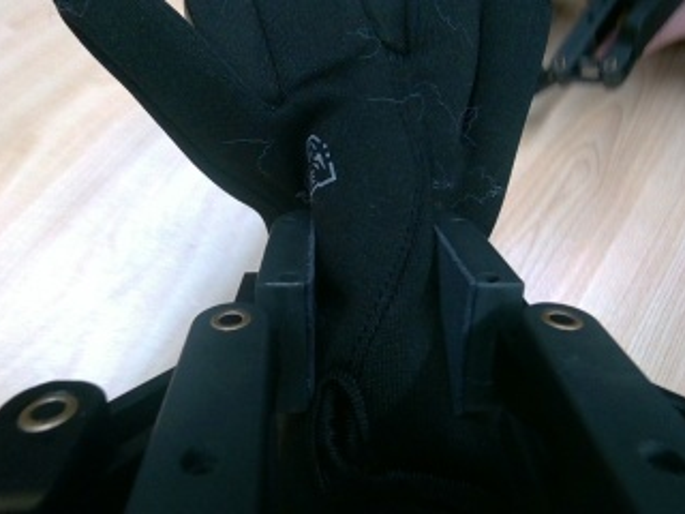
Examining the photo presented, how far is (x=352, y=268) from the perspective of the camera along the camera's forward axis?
0.101 meters

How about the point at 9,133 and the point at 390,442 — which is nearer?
the point at 390,442

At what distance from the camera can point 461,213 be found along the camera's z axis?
120 millimetres

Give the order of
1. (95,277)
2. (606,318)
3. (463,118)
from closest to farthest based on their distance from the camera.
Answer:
(463,118)
(95,277)
(606,318)

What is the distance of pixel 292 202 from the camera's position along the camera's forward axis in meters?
0.124

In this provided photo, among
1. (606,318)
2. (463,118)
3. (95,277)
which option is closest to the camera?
(463,118)

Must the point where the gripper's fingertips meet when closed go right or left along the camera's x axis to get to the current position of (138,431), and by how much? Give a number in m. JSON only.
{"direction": "left", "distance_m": 0.035}

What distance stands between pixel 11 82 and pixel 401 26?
0.789 feet

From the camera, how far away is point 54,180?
0.765 feet

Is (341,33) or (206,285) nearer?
(341,33)

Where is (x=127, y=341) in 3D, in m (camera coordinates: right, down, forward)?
(-0.099, 0.039, 0.211)

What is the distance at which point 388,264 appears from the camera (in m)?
0.100

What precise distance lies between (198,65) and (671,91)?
32.2 centimetres

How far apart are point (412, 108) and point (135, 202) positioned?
0.569ft

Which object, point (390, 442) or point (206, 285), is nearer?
point (390, 442)

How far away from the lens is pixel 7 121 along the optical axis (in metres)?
0.241

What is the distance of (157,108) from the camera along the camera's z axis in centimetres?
10.8

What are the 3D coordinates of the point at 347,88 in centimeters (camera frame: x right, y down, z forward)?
(0.1, -4.0, 11.0)

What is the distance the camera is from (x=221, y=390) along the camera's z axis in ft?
0.198

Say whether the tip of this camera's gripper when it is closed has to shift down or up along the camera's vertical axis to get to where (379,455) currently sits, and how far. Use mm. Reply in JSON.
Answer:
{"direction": "down", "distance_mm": 45}

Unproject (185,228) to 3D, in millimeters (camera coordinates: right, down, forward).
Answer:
(-79, -15, 232)

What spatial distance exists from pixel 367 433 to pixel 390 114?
0.071 metres

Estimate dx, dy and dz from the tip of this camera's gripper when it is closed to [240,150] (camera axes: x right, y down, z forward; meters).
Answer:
(-0.029, -0.021, 0.006)

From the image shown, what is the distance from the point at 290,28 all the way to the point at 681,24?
24.9 centimetres

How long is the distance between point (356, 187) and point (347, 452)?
56 millimetres

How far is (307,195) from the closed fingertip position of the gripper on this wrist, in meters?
0.023

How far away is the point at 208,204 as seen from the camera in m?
0.238
